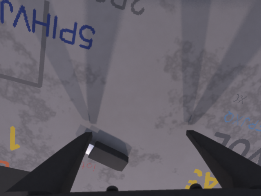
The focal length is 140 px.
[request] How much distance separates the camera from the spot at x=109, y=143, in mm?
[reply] 137 mm.
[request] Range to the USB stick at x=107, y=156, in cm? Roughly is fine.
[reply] 13 cm.
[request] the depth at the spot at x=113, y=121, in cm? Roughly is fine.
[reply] 13 cm.
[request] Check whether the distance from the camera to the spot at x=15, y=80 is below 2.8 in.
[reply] Nope.
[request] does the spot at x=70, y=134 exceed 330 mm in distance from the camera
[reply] Nope.
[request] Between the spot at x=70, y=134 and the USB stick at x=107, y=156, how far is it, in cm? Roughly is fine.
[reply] 4 cm.
